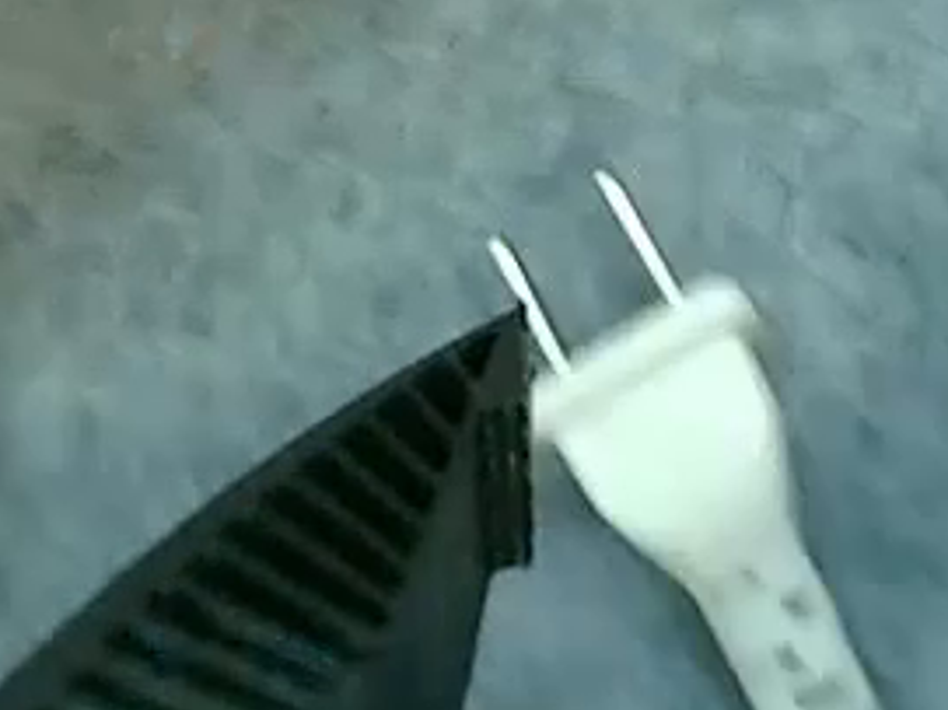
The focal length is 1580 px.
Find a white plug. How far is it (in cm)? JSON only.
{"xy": [662, 417], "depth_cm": 14.7}
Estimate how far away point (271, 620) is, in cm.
9.6
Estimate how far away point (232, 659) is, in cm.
9.2
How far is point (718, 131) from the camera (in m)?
0.163
